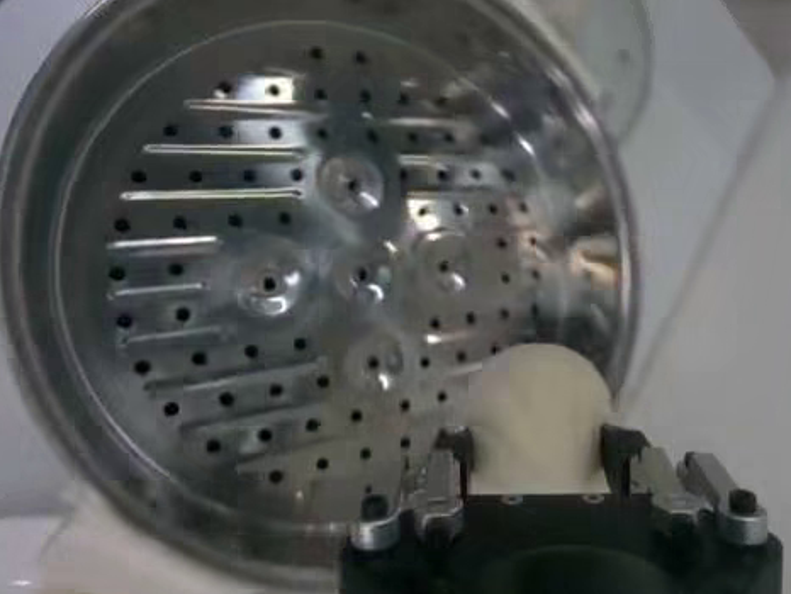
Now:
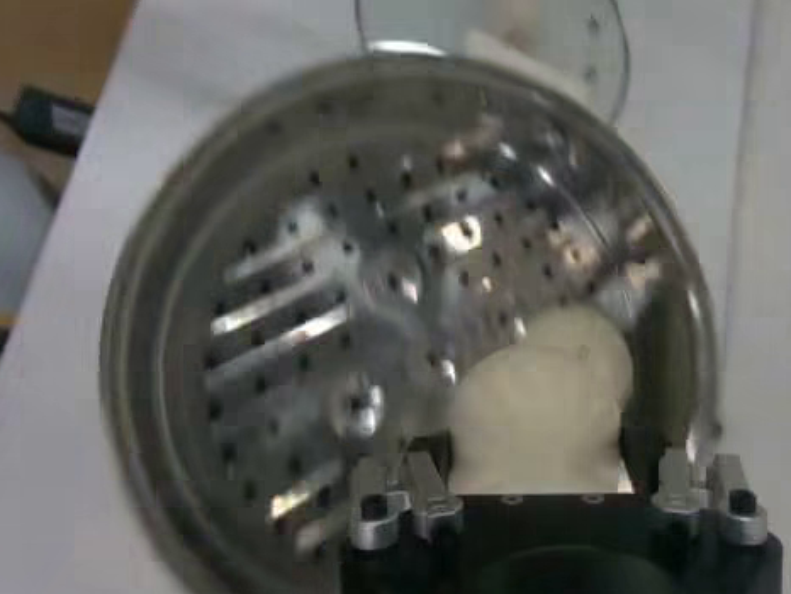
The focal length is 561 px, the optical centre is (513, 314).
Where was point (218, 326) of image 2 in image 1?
[160, 150]
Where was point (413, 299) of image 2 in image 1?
[366, 209]
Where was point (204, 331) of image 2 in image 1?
[143, 147]
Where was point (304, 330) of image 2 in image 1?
[248, 189]
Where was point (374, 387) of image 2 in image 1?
[294, 273]
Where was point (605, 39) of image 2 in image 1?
[630, 72]
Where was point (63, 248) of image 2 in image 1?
[17, 20]
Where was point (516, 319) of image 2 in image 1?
[456, 272]
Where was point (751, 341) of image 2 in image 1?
[657, 392]
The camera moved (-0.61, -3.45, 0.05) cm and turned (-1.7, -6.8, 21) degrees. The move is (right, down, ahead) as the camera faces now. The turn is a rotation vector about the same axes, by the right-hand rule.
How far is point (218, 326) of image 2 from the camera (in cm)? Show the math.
In image 1: (160, 150)
Lens distortion: small
Without the rotation = (160, 150) rotated by (1.7, 6.8, -21) degrees = (209, 262)
Shift in y = 262 - 326 = -64 px
Pixels from centre = 262 - 314 = -52 px
Depth = (focal length * move down - pixels from centre * move ahead) / shift = (561 * (-3.45) - (-52) * 0.05) / (-64) = (-1935.45 - (-2.6)) / (-64) = -1932.85 / (-64) = 30.2 cm
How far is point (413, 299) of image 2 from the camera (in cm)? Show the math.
In image 1: (366, 209)
Lens distortion: small
Without the rotation = (366, 209) rotated by (1.7, 6.8, -21) degrees = (403, 242)
Shift in y = 242 - 299 = -57 px
Pixels from centre = 242 - 314 = -72 px
Depth = (focal length * move down - pixels from centre * move ahead) / shift = (561 * (-3.45) - (-72) * 0.05) / (-57) = (-1935.45 - (-3.6)) / (-57) = -1931.85 / (-57) = 33.9 cm
